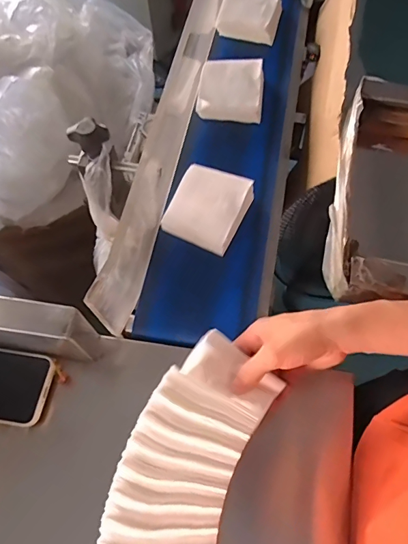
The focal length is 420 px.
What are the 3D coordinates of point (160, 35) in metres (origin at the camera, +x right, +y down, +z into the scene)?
(-0.181, -1.003, 1.823)

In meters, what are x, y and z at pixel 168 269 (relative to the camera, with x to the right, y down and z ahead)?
(-0.045, -0.003, 0.556)

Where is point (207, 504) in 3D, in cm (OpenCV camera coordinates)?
(0.3, 19.5, 35.2)

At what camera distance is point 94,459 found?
1.593 feet

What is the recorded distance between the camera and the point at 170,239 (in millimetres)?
560

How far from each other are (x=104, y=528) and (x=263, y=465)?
49.8 cm

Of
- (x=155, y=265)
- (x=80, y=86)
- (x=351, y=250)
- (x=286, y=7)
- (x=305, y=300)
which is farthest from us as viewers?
(x=305, y=300)

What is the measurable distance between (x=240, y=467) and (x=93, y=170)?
0.59 metres

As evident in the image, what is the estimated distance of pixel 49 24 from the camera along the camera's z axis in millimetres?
822

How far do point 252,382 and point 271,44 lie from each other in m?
0.60

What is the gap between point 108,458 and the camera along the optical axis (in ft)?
1.60

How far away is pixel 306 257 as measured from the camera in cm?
125.8

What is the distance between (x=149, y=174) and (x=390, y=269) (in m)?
0.29

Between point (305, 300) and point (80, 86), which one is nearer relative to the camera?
point (80, 86)

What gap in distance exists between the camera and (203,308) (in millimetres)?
542

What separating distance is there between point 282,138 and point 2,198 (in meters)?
0.51

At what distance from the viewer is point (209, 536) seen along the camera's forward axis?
13.39 inches

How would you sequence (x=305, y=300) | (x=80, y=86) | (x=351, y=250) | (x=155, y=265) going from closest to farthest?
(x=351, y=250) < (x=155, y=265) < (x=80, y=86) < (x=305, y=300)

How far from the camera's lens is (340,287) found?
45.8 centimetres

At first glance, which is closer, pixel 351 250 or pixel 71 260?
pixel 351 250

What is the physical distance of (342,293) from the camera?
0.45 metres

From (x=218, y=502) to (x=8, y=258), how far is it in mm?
809

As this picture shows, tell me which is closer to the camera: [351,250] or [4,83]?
[351,250]
